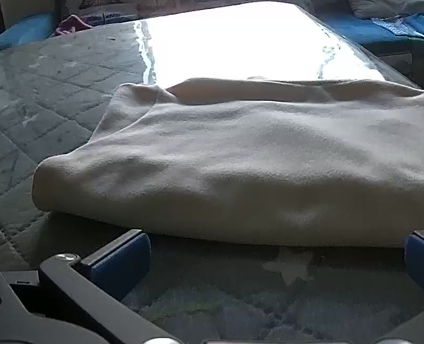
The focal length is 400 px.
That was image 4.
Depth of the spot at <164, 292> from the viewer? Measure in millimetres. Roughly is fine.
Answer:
Close to 177 mm.
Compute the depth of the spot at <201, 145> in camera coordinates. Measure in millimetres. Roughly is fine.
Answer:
Looks like 265 mm.
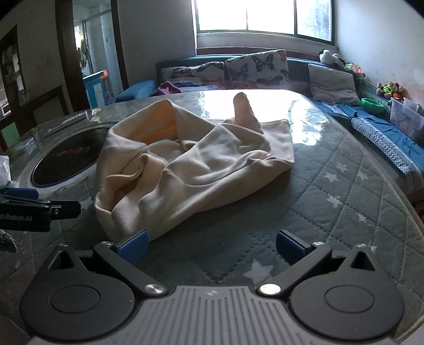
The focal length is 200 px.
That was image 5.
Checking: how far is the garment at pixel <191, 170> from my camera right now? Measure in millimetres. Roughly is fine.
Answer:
The depth is 225 mm.
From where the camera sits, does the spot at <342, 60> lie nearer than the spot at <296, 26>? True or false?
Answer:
True.
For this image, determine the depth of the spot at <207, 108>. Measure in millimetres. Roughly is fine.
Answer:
The camera is 473 mm from the spot at <207, 108>.
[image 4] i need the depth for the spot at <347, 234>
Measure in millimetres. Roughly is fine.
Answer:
It's roughly 184 mm from the lens.
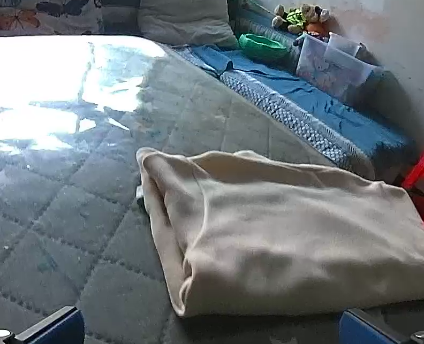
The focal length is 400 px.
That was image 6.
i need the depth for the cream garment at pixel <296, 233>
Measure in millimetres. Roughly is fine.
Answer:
Somewhere near 318 mm.
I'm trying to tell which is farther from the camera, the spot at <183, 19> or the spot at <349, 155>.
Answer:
That's the spot at <183, 19>.
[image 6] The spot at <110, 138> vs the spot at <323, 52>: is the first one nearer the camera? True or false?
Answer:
True.
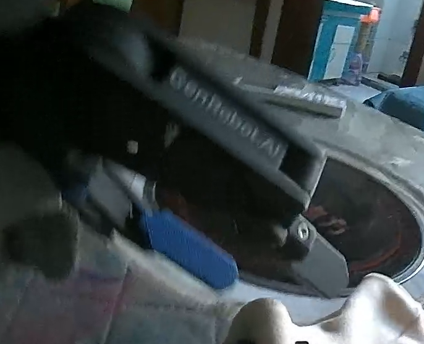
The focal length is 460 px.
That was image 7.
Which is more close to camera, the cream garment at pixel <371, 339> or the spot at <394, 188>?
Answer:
Going with the cream garment at pixel <371, 339>.
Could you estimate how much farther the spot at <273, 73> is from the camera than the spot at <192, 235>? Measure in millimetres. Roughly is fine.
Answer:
Approximately 537 mm.
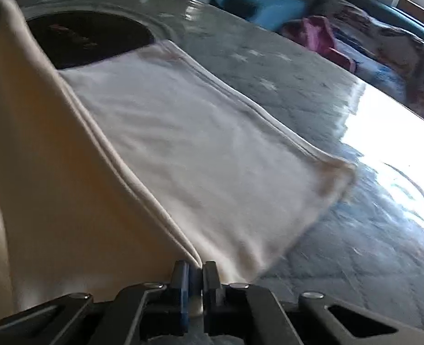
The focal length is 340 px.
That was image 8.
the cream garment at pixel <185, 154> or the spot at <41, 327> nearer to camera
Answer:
The spot at <41, 327>, it seems.
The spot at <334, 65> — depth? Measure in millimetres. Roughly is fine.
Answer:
I'd say 550 mm.
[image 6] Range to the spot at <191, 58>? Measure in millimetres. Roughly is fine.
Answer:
It's about 1918 mm away.
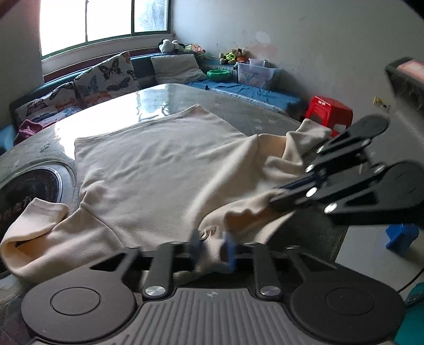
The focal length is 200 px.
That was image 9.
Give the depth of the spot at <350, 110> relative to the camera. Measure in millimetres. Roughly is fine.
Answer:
I'd say 1186 mm.
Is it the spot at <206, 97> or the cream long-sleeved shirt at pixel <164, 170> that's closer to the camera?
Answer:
It's the cream long-sleeved shirt at pixel <164, 170>.
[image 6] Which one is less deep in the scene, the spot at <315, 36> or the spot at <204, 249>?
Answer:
I'd say the spot at <204, 249>.
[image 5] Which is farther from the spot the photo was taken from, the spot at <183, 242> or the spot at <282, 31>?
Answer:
That would be the spot at <282, 31>.
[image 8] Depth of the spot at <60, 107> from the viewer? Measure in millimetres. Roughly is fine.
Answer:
145 mm from the camera.
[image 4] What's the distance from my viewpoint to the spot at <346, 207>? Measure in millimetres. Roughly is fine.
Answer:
Estimated at 193 mm.
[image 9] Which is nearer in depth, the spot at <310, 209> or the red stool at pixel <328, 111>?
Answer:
The spot at <310, 209> is closer.
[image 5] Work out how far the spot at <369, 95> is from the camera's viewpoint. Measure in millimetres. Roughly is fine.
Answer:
Close to 1486 mm.
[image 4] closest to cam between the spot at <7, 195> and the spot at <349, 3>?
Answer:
The nearer one is the spot at <7, 195>.
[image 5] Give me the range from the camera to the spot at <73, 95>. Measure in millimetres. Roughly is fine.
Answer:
1878 mm, roughly.
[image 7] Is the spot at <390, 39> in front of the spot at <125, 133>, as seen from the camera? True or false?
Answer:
False.
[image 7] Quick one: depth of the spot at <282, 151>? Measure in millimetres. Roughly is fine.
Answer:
127 mm from the camera.
